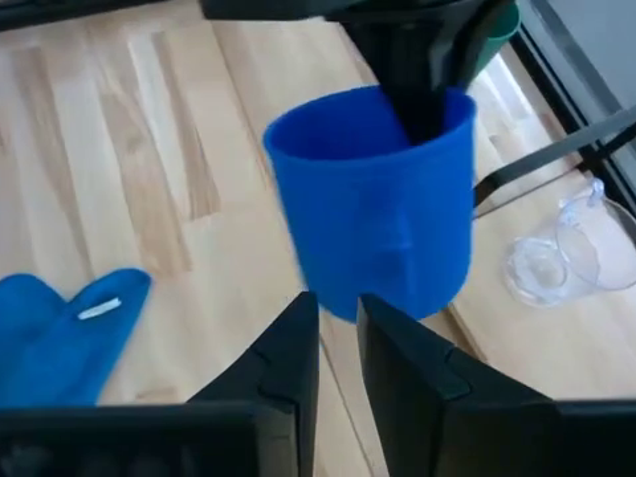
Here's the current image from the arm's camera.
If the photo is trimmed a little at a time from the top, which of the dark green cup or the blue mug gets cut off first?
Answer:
The dark green cup
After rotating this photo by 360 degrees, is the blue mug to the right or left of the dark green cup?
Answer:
Left
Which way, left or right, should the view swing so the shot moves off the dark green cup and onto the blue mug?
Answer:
Left
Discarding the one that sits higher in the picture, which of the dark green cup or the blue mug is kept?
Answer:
The blue mug
